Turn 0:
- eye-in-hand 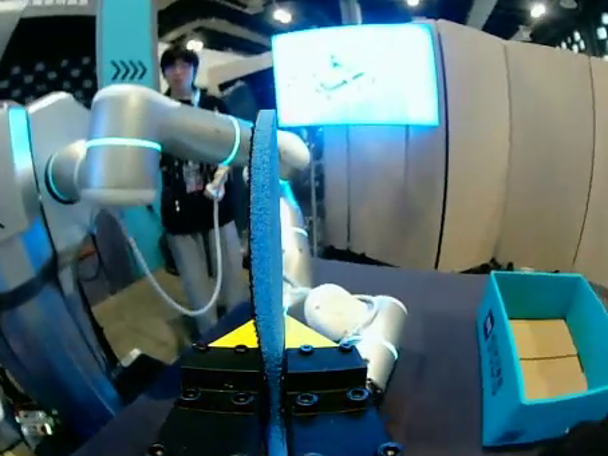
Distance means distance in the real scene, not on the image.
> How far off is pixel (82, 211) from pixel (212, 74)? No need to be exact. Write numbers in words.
two hundred fifty-six centimetres
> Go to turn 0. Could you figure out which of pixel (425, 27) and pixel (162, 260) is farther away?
pixel (162, 260)
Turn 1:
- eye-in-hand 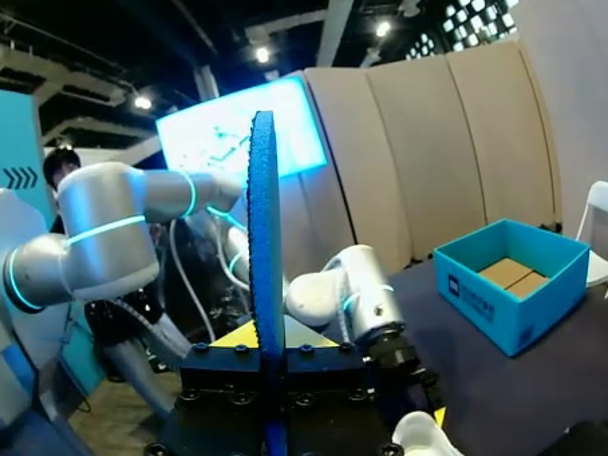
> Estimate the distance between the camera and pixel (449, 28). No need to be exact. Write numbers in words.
three hundred eighty-one centimetres
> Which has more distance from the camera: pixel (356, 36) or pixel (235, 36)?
pixel (356, 36)
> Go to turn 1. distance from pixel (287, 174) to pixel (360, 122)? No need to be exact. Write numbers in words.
seventy-five centimetres
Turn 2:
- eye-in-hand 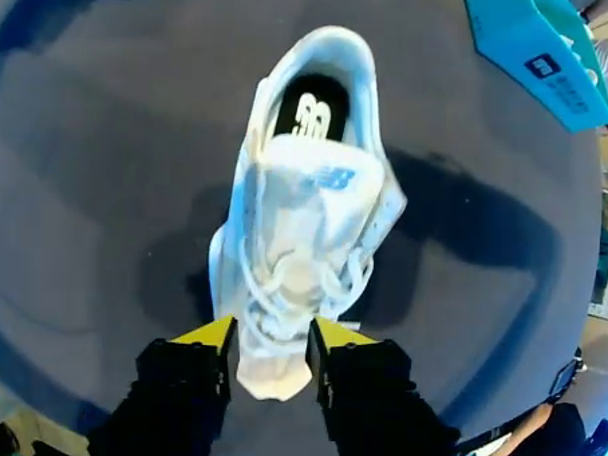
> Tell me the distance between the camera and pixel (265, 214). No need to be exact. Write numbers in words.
fifteen centimetres
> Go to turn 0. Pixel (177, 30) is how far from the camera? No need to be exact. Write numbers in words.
three hundred eighty-three centimetres
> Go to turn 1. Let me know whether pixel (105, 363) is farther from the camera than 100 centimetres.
yes
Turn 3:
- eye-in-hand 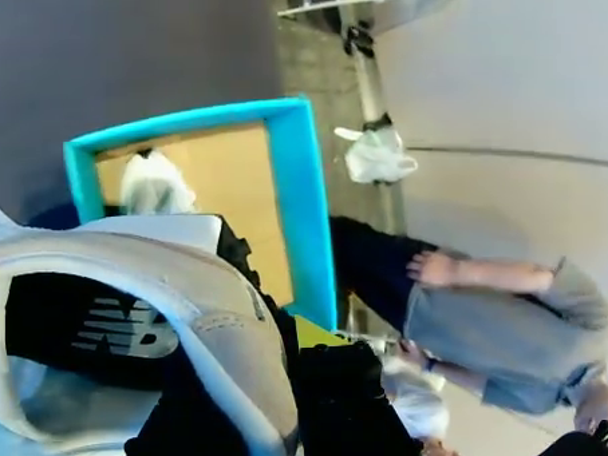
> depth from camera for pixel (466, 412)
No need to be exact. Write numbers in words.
one hundred thirty-nine centimetres
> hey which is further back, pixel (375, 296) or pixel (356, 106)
pixel (356, 106)
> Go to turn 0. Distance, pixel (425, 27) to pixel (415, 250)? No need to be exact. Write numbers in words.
one hundred fifty-one centimetres
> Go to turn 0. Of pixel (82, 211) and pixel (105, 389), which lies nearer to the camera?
pixel (82, 211)
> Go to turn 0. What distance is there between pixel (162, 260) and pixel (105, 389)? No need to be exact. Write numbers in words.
two hundred twelve centimetres
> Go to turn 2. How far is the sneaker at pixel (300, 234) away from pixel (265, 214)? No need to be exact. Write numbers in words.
two centimetres
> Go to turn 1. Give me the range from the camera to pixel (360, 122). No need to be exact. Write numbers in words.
two hundred five centimetres
